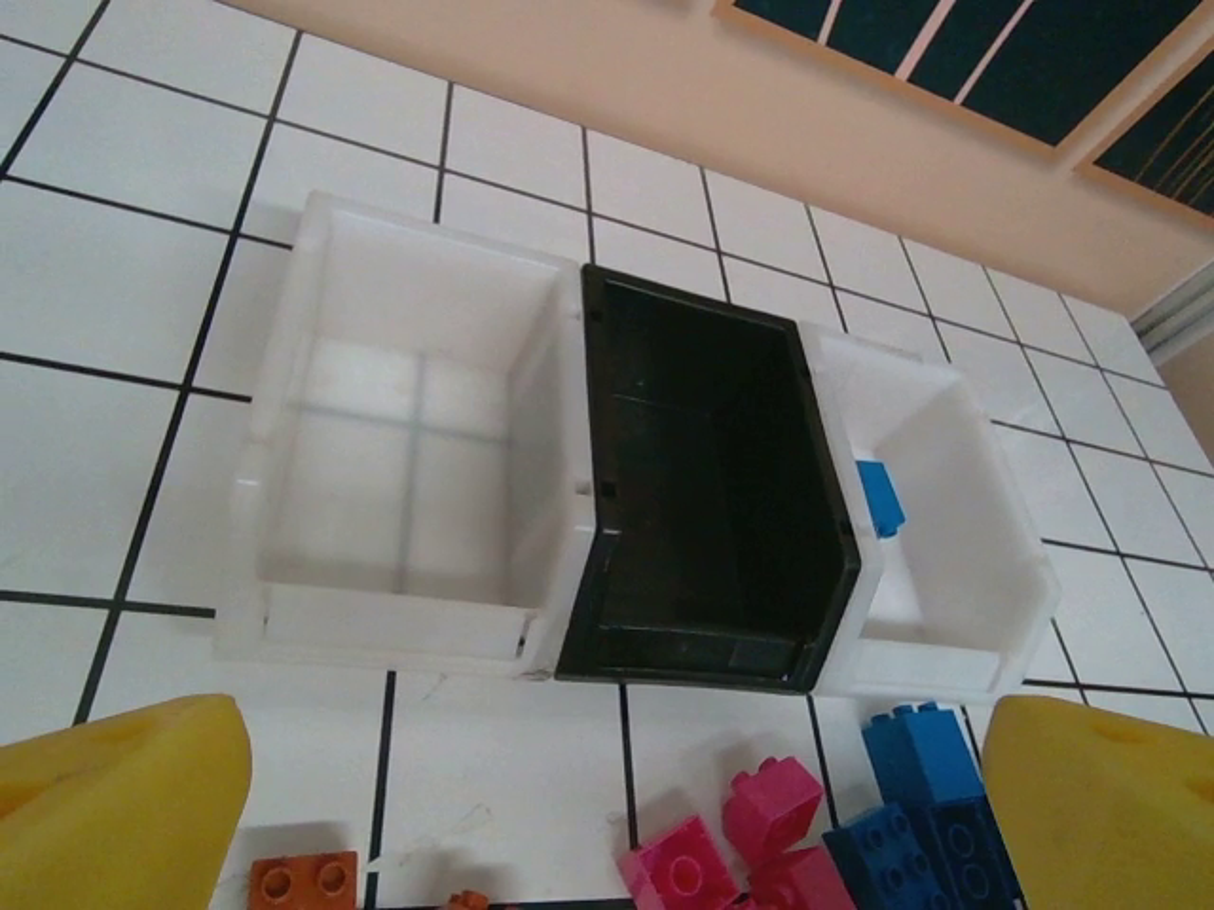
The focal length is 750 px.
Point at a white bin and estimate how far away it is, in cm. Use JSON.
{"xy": [414, 503], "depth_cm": 33.7}
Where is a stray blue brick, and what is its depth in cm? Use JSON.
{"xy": [886, 512], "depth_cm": 40.8}
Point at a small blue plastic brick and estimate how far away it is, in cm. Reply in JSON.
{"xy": [920, 759], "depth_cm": 33.3}
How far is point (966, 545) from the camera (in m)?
0.40
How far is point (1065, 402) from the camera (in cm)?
61.8
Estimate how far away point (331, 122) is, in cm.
45.2
